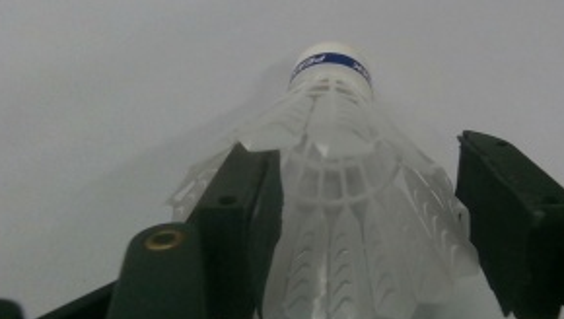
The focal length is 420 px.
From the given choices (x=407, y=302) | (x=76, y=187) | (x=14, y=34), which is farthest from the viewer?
(x=14, y=34)

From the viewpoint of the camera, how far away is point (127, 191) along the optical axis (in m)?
0.121

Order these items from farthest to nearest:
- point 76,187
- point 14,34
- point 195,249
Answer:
point 14,34 → point 76,187 → point 195,249

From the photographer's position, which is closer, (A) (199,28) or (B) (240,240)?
(B) (240,240)

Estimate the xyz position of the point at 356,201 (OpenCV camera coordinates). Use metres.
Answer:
(0.018, 0.010, 0.098)

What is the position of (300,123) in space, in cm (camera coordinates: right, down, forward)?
(0.5, -0.9, 9.9)

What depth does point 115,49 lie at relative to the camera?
0.143 metres

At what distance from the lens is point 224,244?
0.234ft

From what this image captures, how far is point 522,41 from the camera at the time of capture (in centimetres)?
17.5

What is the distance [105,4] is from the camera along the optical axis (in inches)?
5.98

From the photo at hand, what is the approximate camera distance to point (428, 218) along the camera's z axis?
0.096m

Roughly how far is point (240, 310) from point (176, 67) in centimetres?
9.5

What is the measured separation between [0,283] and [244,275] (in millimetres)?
69

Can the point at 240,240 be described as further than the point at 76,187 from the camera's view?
No

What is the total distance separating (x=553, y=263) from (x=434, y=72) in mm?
107

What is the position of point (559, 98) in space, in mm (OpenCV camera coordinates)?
(114, -25, 161)

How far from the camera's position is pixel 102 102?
133 millimetres

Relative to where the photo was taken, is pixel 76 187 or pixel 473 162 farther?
pixel 76 187

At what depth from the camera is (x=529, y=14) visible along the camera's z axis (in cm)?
18.5

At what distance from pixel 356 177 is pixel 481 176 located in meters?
0.029

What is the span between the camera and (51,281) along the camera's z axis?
0.108 meters
